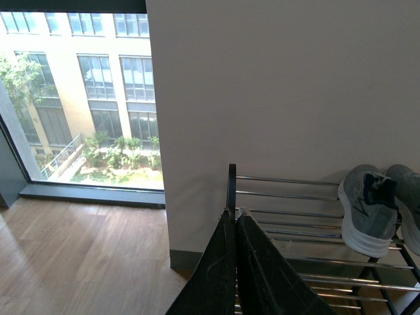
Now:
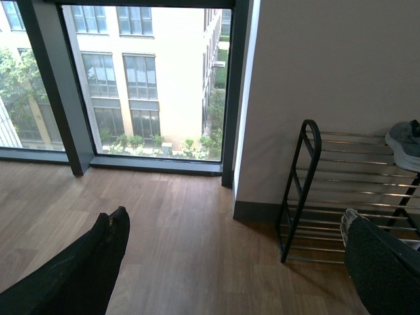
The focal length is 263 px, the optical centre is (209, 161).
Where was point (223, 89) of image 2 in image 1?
hidden
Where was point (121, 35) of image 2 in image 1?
[117, 36]
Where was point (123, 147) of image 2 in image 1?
[120, 150]
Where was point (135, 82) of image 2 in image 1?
[132, 83]
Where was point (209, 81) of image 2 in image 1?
hidden
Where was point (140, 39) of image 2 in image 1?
[137, 40]
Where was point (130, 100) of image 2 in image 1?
[127, 102]
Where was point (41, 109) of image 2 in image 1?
[38, 111]
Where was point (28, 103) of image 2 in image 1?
[25, 106]
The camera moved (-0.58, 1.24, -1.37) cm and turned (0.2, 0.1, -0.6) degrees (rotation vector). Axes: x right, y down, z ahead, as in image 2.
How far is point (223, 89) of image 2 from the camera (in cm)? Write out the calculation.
Same point in image 1: hidden, so can't triangulate
Depth by eye ≈ 120.6 cm
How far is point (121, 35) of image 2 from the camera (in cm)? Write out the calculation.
Same point in image 1: (117, 36)
Lens distortion: small
Corrected for the turn = (117, 36) rotated by (-0.2, -0.1, 0.6) degrees = (118, 36)
Parallax in x = 118 - 121 = -3 px, too small to triangulate
Depth by eye ≈ 111.0 cm
